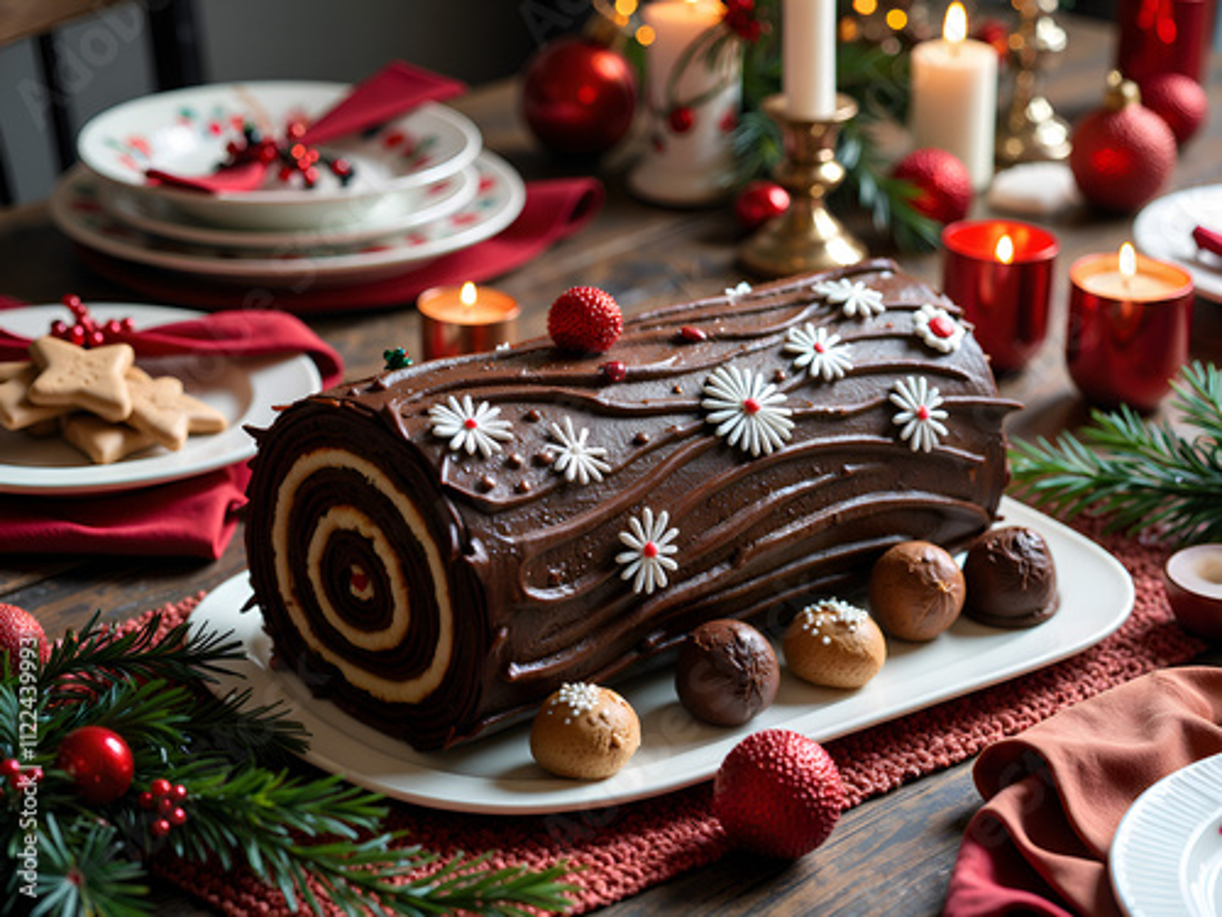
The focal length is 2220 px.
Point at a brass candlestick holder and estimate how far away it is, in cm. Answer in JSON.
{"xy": [807, 199], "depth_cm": 112.3}
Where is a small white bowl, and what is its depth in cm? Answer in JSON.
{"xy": [272, 106], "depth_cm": 119.2}
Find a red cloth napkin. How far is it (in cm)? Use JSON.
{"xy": [458, 267], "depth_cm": 112.2}
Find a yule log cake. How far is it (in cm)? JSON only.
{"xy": [614, 497], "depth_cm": 79.0}
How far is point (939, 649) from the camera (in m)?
0.84
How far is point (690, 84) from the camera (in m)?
1.19
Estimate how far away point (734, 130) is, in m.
1.21
